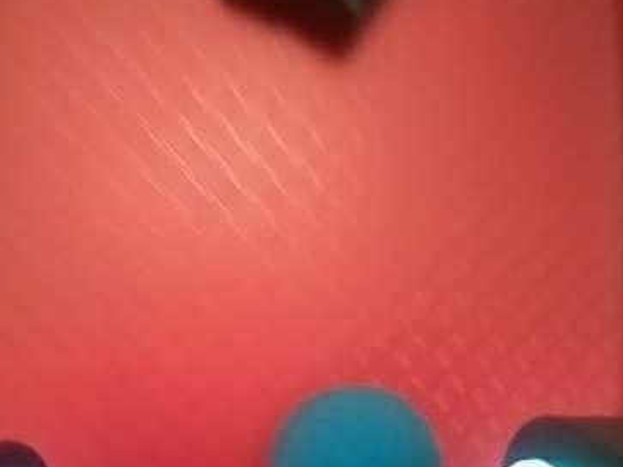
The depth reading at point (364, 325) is 16 cm.
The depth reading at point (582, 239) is 17 cm.
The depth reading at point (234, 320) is 15 cm.
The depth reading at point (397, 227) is 16 cm.
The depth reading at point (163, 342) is 15 cm.
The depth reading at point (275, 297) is 15 cm.
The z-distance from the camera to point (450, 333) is 16 cm.
